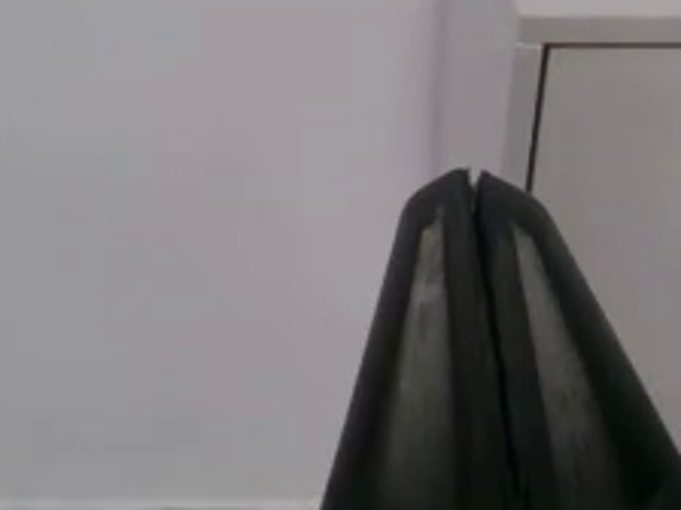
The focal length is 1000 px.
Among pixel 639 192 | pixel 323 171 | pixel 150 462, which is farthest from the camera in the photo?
pixel 150 462

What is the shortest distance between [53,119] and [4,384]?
22.8cm

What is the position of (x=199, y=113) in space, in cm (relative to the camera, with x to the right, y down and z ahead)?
(-7.6, -7.7, 53.8)

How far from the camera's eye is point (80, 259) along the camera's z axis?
0.61m

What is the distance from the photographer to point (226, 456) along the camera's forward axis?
0.74 meters

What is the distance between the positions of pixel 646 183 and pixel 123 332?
0.45 metres

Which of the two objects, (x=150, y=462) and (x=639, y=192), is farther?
(x=150, y=462)

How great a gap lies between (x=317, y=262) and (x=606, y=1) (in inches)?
14.92

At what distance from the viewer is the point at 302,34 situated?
506mm

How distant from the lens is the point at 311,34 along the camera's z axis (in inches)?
19.91

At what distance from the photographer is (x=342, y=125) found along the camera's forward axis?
54.1 cm

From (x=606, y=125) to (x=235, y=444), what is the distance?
0.52 m

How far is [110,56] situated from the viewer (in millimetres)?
518

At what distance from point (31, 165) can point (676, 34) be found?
410 mm

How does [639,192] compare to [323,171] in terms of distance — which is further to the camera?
[323,171]

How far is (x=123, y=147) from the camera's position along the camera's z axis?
1.819 feet

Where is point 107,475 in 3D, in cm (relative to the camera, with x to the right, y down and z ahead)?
(-17.4, 16.5, 75.5)

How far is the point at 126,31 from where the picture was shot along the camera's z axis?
0.51 m

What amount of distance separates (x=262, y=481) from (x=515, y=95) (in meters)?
0.56

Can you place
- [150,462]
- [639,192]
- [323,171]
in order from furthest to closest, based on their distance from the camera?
[150,462] > [323,171] > [639,192]

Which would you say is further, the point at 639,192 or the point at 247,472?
the point at 247,472

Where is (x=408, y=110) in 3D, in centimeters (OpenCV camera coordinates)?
(3.7, -7.8, 53.3)

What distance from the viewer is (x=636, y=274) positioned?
0.974 ft
